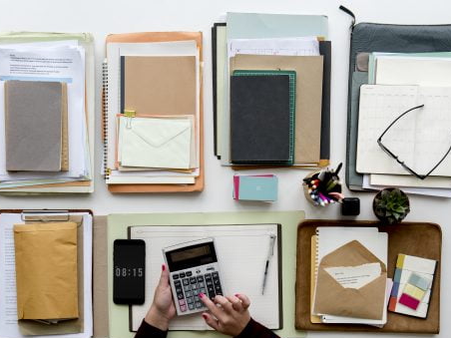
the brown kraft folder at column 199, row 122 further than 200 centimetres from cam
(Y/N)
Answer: N
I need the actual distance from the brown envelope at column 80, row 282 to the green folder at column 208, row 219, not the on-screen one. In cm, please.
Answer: 32 centimetres
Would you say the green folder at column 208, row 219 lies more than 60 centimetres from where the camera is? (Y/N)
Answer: Y
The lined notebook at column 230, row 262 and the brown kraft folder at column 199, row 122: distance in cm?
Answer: 32 centimetres
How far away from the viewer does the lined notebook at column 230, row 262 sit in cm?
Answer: 123 centimetres
